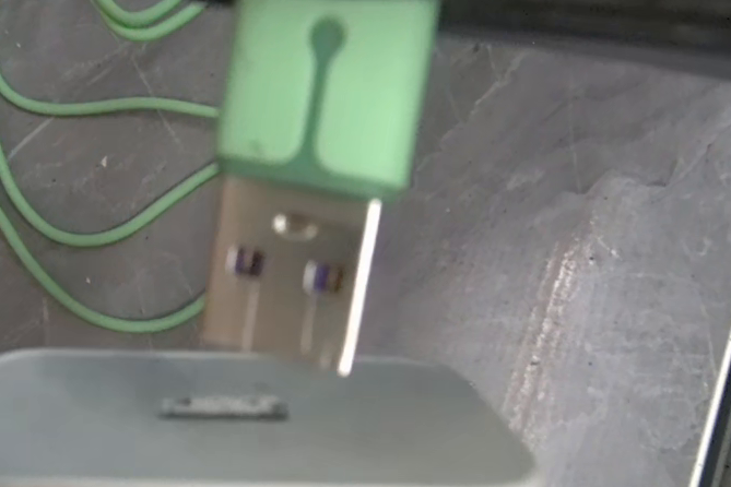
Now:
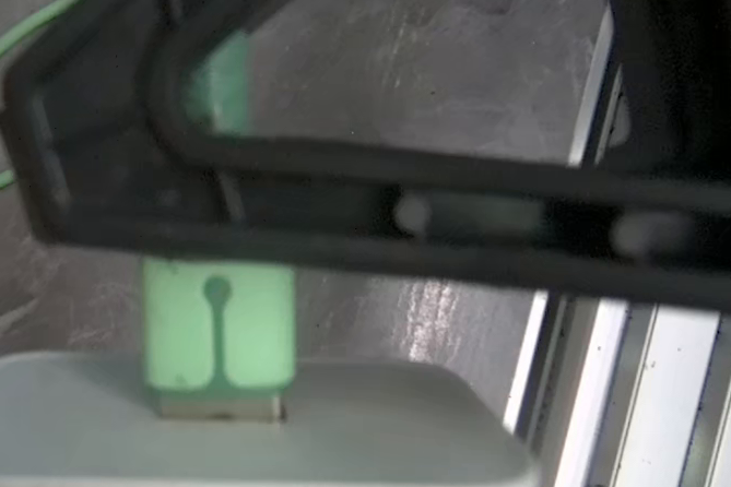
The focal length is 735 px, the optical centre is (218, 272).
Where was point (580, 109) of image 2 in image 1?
out of view
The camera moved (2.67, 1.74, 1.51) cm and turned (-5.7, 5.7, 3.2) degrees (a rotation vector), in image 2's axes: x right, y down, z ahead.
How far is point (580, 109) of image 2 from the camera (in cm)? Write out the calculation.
In image 1: out of view, so can't triangulate
Estimated depth ~ 22.2 cm
